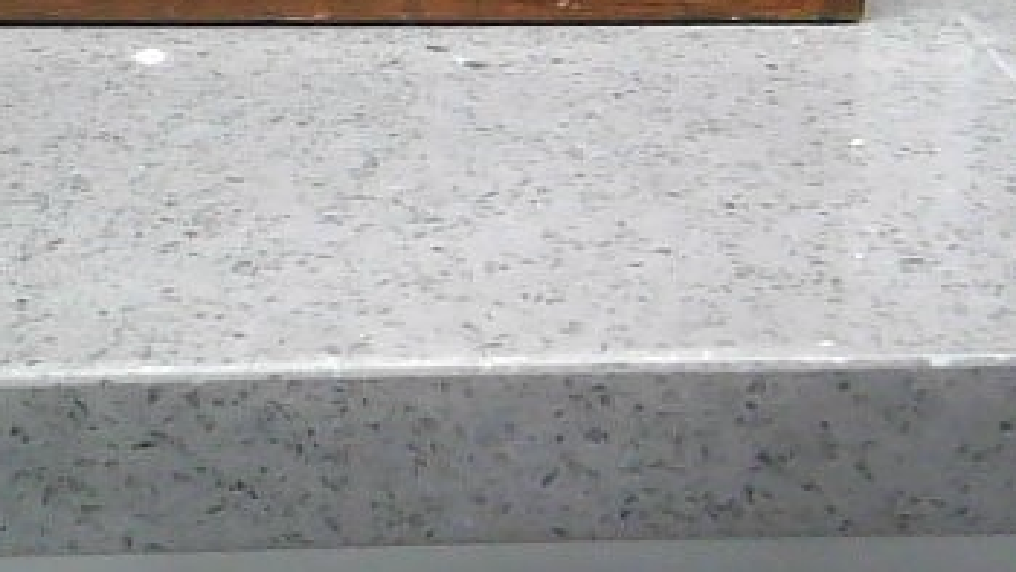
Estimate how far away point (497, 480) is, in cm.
26.6
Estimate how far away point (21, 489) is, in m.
0.262
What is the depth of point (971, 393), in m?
0.261
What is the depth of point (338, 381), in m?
0.257
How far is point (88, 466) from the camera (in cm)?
26.1
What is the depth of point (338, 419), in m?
0.260
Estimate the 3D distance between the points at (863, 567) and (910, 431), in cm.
5.1
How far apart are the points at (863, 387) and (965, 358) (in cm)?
1.9
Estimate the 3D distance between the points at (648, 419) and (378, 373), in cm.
5.0
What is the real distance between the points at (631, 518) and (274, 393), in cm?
7.1
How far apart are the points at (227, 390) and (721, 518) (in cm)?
9.5
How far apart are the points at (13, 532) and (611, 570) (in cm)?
11.8
